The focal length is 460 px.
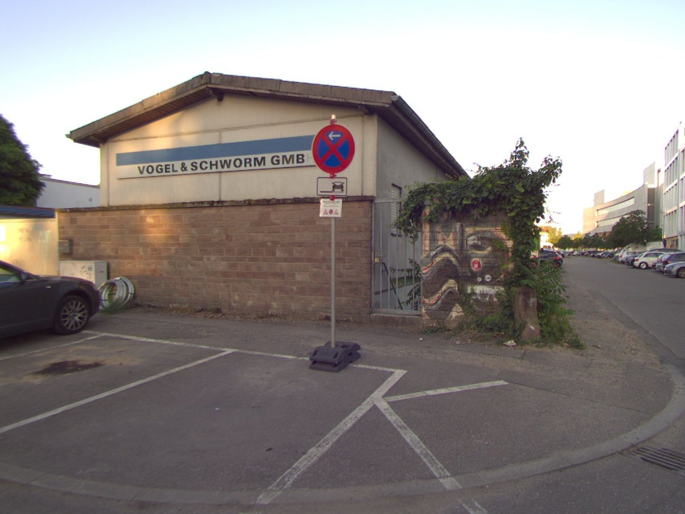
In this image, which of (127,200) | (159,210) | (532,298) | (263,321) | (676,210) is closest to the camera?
(532,298)

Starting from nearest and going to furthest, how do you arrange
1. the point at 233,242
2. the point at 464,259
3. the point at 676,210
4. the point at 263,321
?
the point at 464,259 → the point at 263,321 → the point at 233,242 → the point at 676,210

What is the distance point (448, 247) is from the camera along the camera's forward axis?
25.1ft

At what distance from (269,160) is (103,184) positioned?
4.67 m

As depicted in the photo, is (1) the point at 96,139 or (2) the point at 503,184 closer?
(2) the point at 503,184

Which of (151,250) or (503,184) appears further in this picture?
(151,250)

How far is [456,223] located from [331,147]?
299 cm

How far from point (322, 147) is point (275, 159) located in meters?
3.94

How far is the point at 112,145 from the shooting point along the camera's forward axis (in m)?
11.1

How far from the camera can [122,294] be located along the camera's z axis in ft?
33.8

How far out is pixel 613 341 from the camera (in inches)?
299

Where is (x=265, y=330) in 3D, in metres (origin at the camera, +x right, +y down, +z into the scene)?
(-1.30, 1.19, 7.81)

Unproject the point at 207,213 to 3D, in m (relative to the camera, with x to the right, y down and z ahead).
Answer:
(-2.80, -0.86, 9.62)

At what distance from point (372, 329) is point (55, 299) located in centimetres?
510

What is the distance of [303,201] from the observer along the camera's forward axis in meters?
8.71

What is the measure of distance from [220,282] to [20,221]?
264 inches

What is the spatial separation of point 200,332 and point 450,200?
4573 millimetres

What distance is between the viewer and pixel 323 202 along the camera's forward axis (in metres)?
8.54

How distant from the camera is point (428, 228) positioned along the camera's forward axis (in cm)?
779

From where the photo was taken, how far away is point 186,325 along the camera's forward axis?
8.15 metres

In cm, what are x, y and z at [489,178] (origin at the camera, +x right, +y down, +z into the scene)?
(229, -118, 708)

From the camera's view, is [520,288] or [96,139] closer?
[520,288]

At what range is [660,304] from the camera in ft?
42.9
